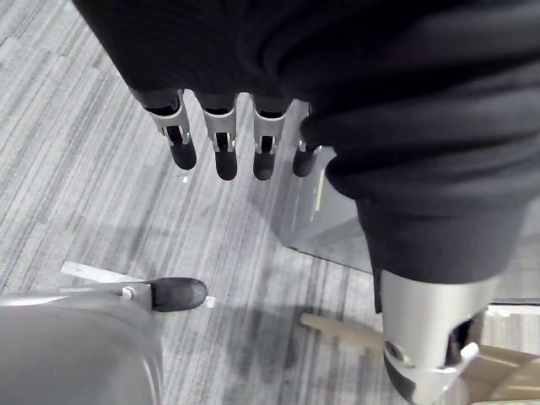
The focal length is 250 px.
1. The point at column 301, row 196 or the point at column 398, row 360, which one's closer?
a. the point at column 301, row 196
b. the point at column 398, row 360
b. the point at column 398, row 360
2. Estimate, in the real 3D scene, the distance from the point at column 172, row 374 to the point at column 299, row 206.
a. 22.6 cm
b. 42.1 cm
b. 42.1 cm
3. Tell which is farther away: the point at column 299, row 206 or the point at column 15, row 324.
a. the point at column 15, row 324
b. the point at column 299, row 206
b. the point at column 299, row 206
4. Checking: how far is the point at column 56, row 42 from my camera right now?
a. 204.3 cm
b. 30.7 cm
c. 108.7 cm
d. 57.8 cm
d. 57.8 cm
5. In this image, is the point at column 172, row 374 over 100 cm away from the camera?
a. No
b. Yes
a. No
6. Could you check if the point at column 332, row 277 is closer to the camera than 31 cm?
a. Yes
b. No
b. No
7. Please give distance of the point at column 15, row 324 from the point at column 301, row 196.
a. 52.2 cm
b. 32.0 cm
a. 52.2 cm
